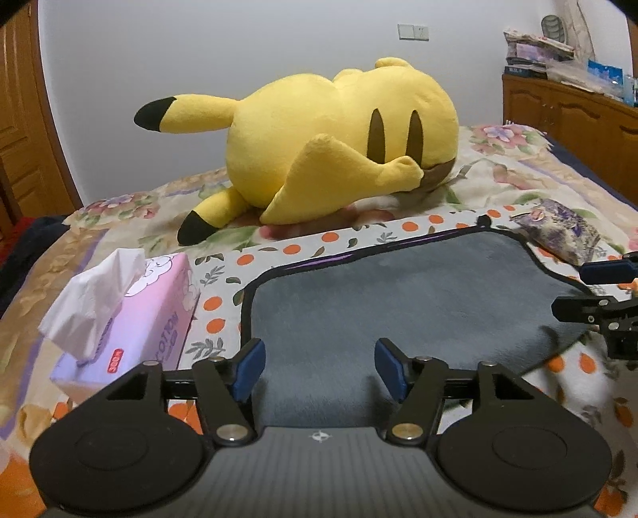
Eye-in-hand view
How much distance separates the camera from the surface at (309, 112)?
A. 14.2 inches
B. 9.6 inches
A. 14.2 inches
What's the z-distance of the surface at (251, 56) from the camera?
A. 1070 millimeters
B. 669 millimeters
A. 1070 millimeters
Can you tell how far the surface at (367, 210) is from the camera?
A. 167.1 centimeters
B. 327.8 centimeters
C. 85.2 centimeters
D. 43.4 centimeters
D. 43.4 centimeters
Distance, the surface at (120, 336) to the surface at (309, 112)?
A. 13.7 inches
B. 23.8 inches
A. 13.7 inches
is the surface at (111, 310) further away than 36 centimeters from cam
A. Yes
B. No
B. No
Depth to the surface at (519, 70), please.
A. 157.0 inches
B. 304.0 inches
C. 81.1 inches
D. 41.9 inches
D. 41.9 inches
